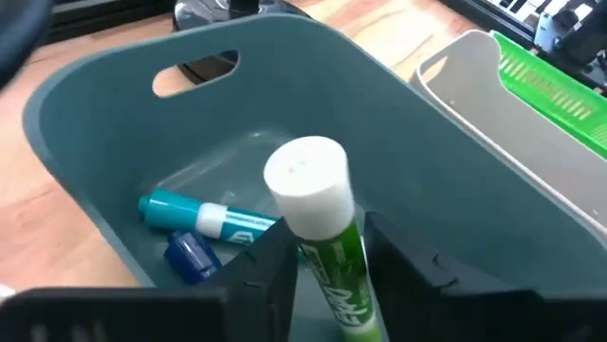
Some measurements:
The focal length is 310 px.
<question>Tell me the distance between the teal bin at (104, 113) and the white cap at (321, 220). (in m) Just the number.</question>
<answer>0.110</answer>
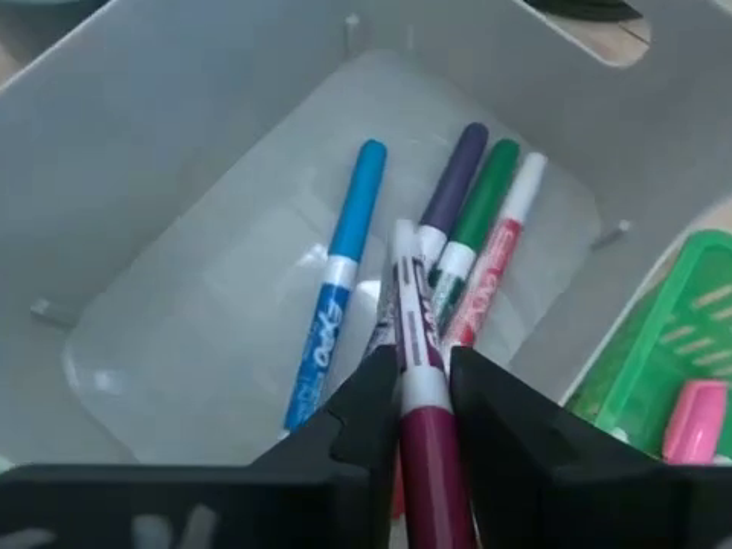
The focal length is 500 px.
<question>Tell me the distance between the maroon-capped marker at (424, 400) and the grey tray at (116, 182). (in m) Just the number.</question>
<answer>0.110</answer>
